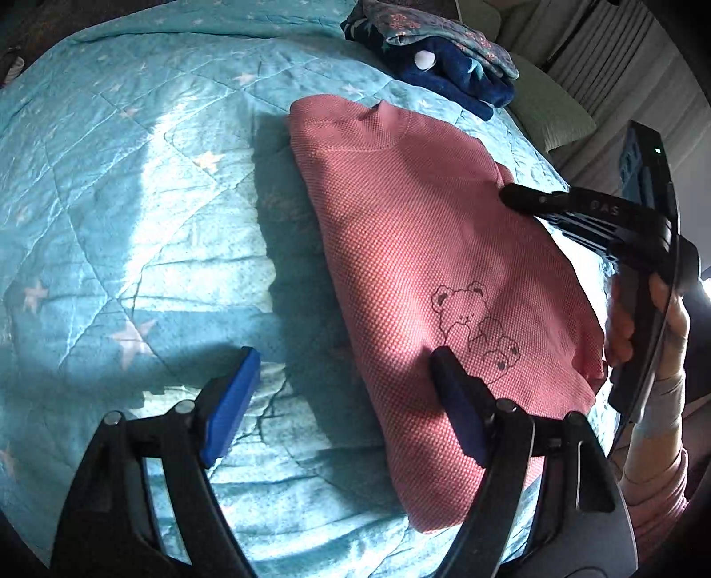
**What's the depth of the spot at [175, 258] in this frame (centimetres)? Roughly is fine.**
The depth is 11cm.

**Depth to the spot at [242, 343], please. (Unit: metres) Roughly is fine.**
I'd estimate 0.11m.

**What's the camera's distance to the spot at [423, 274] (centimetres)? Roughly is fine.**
Maybe 12cm.

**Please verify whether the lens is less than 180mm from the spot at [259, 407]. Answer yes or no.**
Yes

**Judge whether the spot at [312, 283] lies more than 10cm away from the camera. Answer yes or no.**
Yes

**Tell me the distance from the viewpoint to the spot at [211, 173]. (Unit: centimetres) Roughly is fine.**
Its depth is about 14cm.

